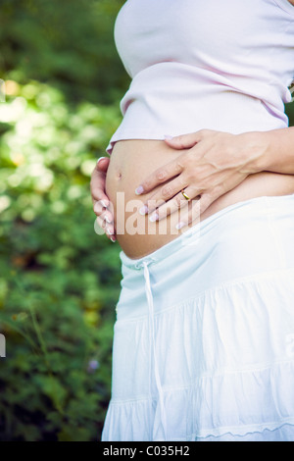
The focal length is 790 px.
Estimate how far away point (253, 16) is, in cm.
105.4
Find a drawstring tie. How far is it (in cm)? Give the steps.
Pixel: (154, 350)
Opposite edges: (144, 262), (164, 438)
Apparent span = √((164 − 144)² + (438 − 262)²) = 177 px
Physical span ≈ 23.5 cm
Distance from the camera = focal length × physical span / apparent span = 790 × 23.5 / 177 = 104.9 cm
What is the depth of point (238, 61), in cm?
106.4
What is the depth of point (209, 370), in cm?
99.3
